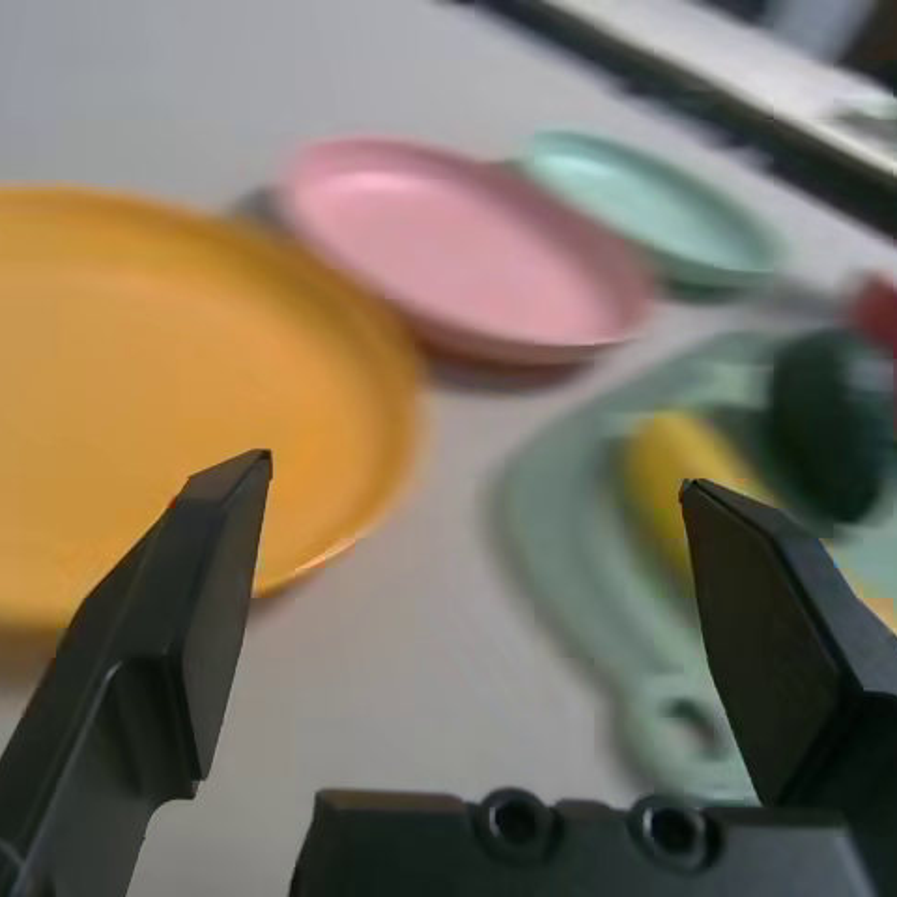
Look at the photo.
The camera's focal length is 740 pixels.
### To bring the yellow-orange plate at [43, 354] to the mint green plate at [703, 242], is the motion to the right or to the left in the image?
Right.

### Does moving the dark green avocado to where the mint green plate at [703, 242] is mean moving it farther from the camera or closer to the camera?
Farther.

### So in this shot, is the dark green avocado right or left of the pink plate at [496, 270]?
Right.

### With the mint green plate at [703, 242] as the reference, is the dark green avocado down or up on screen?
Down.

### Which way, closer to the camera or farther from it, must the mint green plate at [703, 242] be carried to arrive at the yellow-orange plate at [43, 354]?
Closer.

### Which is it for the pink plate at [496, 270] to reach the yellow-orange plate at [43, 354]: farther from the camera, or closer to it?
Closer.

